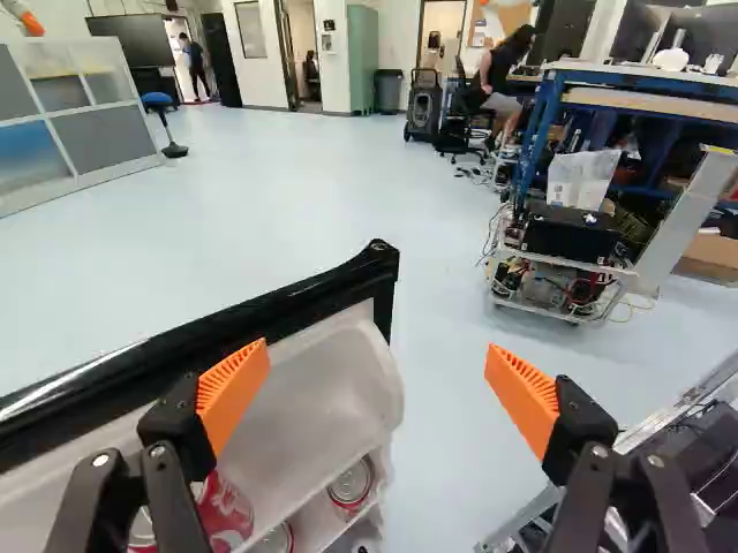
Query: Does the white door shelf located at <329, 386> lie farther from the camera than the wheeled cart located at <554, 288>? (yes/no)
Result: No
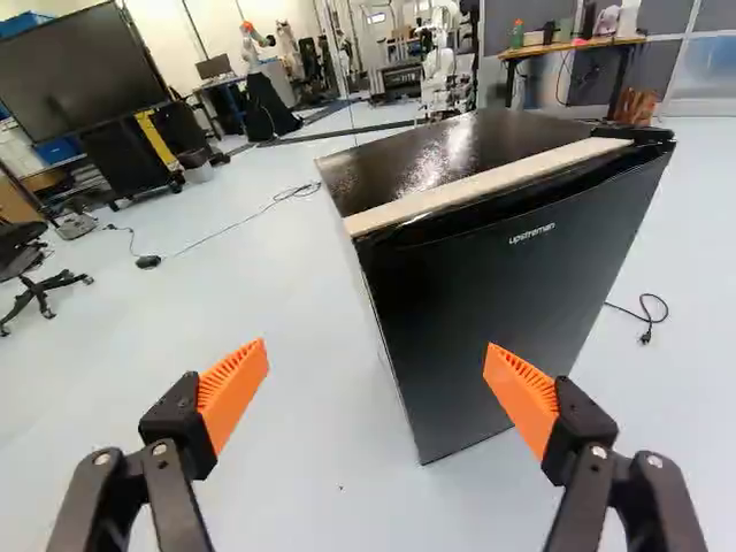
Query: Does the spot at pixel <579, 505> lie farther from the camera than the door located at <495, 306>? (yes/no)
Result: No
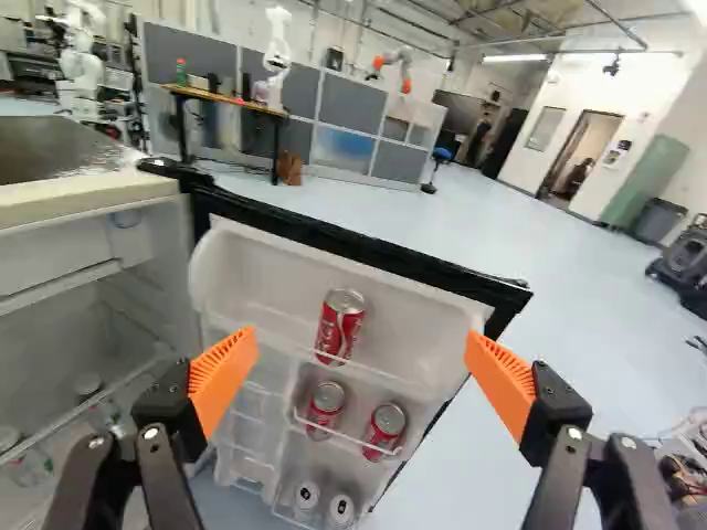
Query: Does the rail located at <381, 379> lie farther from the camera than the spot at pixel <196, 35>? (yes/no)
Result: No
